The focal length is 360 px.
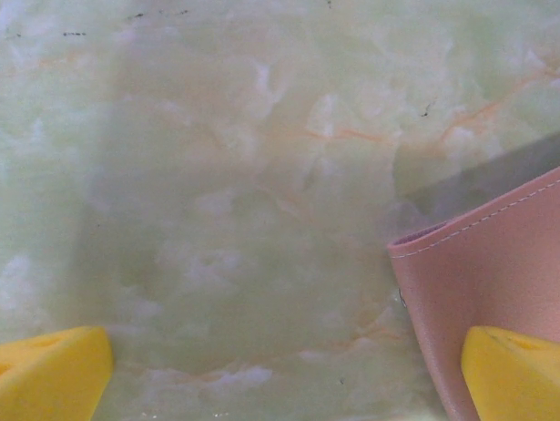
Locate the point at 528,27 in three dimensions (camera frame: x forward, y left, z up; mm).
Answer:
(105, -74, 54)

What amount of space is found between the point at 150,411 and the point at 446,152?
0.110 metres

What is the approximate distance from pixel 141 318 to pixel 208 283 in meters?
0.020

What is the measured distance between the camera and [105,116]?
0.093 metres

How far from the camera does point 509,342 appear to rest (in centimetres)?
7.8

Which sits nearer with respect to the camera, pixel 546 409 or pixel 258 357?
pixel 546 409

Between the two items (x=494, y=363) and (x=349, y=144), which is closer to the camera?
(x=494, y=363)

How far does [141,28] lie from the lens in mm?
93

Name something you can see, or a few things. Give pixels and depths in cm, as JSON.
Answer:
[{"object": "holder", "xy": [498, 265], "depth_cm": 9.3}]

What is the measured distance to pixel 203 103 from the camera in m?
0.095

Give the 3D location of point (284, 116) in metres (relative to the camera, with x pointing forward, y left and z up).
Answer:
(0.098, -0.001, 0.026)

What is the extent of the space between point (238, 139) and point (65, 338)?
63mm

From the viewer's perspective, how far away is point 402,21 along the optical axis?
101 mm

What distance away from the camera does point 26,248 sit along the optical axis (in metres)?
0.091

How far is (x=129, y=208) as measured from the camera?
0.094 meters

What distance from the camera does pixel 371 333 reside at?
0.335 ft

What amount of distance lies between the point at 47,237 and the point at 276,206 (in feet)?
0.197
